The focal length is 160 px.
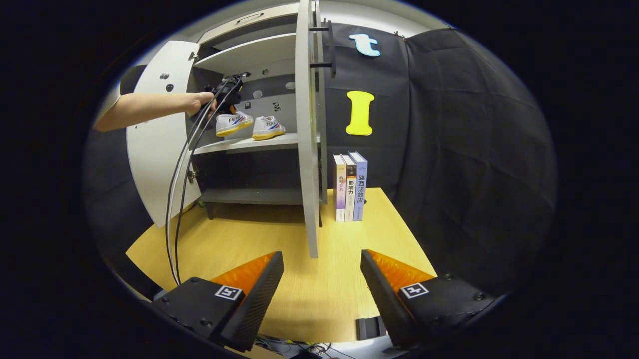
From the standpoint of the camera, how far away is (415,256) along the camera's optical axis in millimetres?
367

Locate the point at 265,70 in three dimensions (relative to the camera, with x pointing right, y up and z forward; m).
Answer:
(-0.259, 0.611, 0.534)

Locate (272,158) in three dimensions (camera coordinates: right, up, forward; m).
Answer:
(-0.238, 0.143, 0.762)

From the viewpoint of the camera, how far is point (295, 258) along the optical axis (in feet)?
1.355

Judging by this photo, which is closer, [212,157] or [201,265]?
[201,265]

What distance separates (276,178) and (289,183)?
3.79 inches

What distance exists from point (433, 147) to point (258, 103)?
944 mm

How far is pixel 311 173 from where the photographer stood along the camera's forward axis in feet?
0.643

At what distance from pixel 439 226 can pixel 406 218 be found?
310mm

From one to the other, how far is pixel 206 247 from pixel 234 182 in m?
0.345

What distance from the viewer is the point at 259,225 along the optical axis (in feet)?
1.835

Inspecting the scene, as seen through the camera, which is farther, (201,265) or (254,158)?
(254,158)

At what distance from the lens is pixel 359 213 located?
564mm

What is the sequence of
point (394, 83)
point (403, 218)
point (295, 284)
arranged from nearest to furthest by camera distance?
point (295, 284) → point (394, 83) → point (403, 218)

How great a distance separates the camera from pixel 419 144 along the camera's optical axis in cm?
80.4

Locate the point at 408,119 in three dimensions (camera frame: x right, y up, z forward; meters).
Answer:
(0.564, 0.464, 0.833)

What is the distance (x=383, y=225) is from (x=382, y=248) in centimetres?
12.5

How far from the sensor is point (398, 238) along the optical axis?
0.458 metres

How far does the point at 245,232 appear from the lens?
51.4 centimetres

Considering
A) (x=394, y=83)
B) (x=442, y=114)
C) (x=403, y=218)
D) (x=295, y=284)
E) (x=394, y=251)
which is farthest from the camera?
(x=403, y=218)

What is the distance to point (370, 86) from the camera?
0.721 metres

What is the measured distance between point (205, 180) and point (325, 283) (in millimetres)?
628
